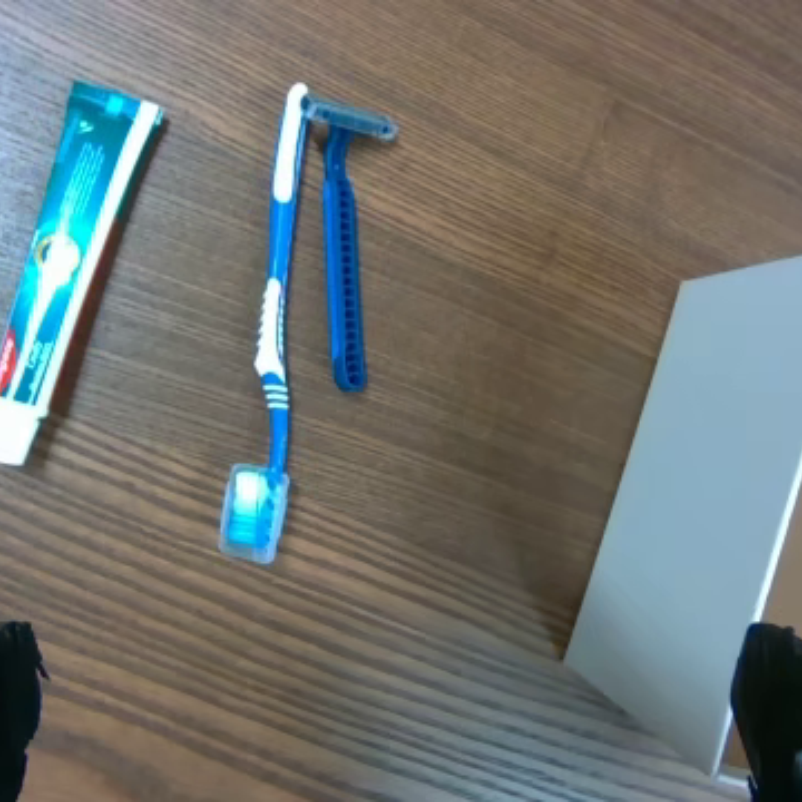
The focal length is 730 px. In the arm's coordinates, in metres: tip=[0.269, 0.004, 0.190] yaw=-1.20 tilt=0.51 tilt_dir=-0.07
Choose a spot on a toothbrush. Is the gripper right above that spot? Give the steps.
Toothbrush: pixel (259, 486)
Going straight down, the gripper lands at: (274, 489)
Gap right in the picture ≈ -0.005 m
Gap up in the picture ≈ 0.001 m
Picture right, in the arm's axes = (cos(yaw), sin(yaw)) = (cos(-1.20), sin(-1.20)) = (0.362, -0.932)
Picture up, in the arm's axes = (-sin(yaw), cos(yaw)) = (0.932, 0.362)
Move = gap right * picture right + gap up * picture up = -0.005 * (0.362, -0.932) + 0.001 * (0.932, 0.362) = (-0.001, 0.005) m
Goal = tip + move = (0.269, 0.004) + (-0.001, 0.005) = (0.268, 0.009) m
Length of the move = sqrt((-0.001)^2 + 0.005^2) = 0.005 m
Lined up (within 0.02 m)? 0.005 < 0.02, so yes
